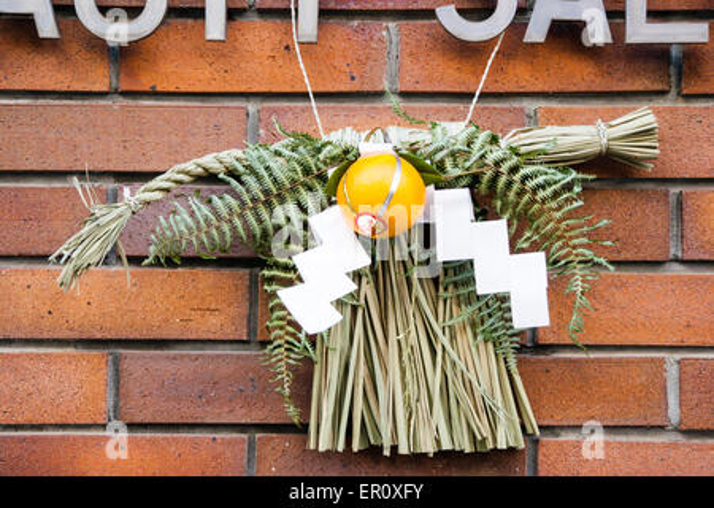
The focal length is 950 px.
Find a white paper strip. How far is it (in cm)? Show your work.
Position in the image: (491, 256)
Edge pixels: (432, 191), (548, 324)
Size in pixels = sqrt((548 - 432)^2 + (324 - 191)^2) = 176 px
Actual size: about 14.7 cm
Distance from the camera = focal length * actual size / size in pixels = 950 * 14.7 / 176 = 79.3 cm
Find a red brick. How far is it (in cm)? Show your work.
Position in the image: (257, 57)
Edge pixels: (121, 64), (384, 54)
Size in pixels = sqrt((384 - 121)^2 + (64 - 54)^2) = 263 px
Actual size: about 24.5 cm
Distance from the camera = focal length * actual size / size in pixels = 950 * 24.5 / 263 = 88.5 cm
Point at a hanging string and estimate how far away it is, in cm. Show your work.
Position in the image: (483, 78)
Edge pixels: (464, 126), (503, 32)
Size in pixels = sqrt((503 - 464)^2 + (126 - 32)^2) = 102 px
Actual size: about 9.0 cm
Distance from the camera = focal length * actual size / size in pixels = 950 * 9.0 / 102 = 83.8 cm
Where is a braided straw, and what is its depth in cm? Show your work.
Position in the image: (121, 215)
Edge pixels: (57, 278), (238, 150)
Size in pixels = sqrt((238 - 57)^2 + (278 - 150)^2) = 222 px
Actual size: about 18.2 cm
Distance from the camera = focal length * actual size / size in pixels = 950 * 18.2 / 222 = 77.9 cm
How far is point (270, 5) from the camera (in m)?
0.886
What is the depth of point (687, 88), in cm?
88.4
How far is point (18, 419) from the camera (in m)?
0.875
